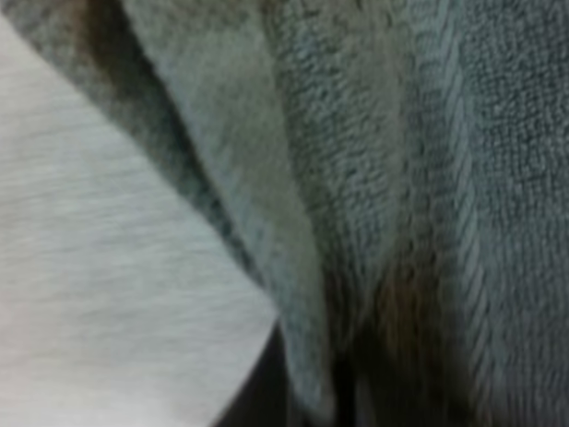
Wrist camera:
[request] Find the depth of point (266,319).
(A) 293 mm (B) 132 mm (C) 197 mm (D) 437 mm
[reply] (B)
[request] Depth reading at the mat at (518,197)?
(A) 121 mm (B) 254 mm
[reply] (A)
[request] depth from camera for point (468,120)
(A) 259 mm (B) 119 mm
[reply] (B)
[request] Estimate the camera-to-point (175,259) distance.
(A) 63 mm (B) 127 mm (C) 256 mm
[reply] (B)
